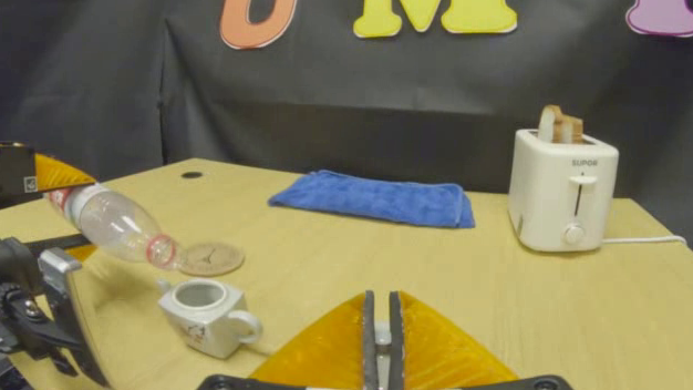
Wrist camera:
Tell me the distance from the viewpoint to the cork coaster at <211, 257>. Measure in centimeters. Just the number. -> 43.5
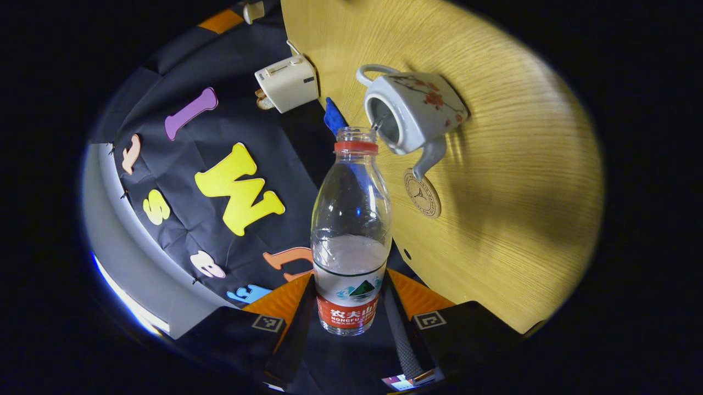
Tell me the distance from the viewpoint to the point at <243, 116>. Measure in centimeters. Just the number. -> 51.6
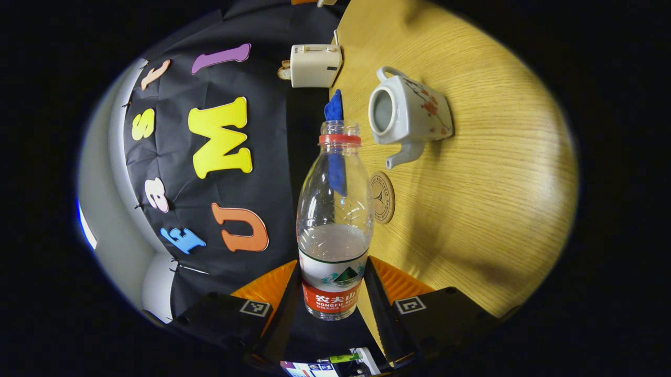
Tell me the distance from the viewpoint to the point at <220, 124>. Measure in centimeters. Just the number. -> 52.8
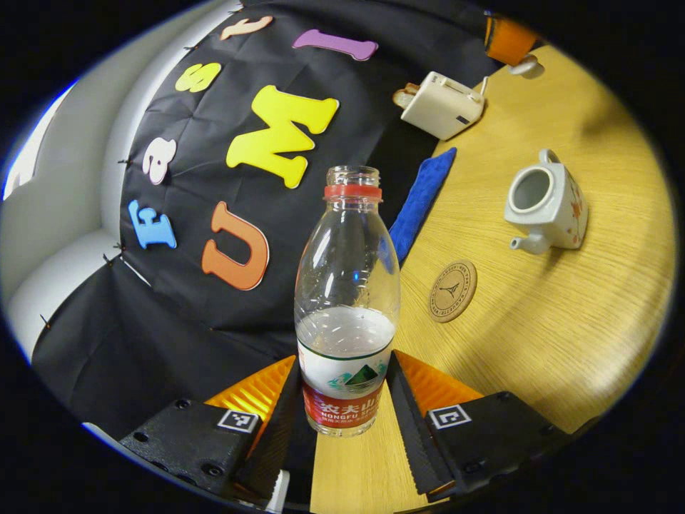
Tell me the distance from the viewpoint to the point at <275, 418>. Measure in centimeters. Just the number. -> 6.9
